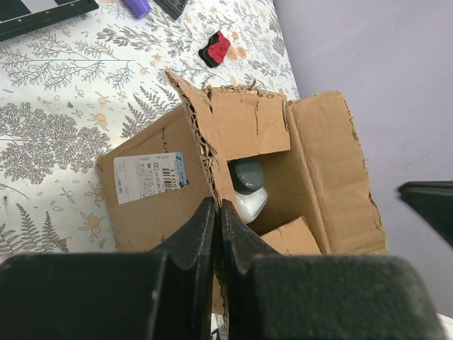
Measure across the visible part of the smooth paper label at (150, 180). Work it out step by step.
True span ~ 3.3 cm
Edge pixels: (146, 155), (153, 194)
Span in pixels = sqrt((153 - 146)**2 + (194 - 155)**2) = 40 px
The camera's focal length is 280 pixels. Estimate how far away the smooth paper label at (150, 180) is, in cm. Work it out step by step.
Depth = focal length * true span / span in pixels = 280 * 3.3 / 40 = 23.1 cm
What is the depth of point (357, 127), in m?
0.696
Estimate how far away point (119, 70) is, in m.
0.388
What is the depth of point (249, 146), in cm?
21.3
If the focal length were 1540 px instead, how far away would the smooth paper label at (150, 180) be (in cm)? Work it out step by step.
Depth = focal length * true span / span in pixels = 1540 * 3.3 / 40 = 127.0 cm
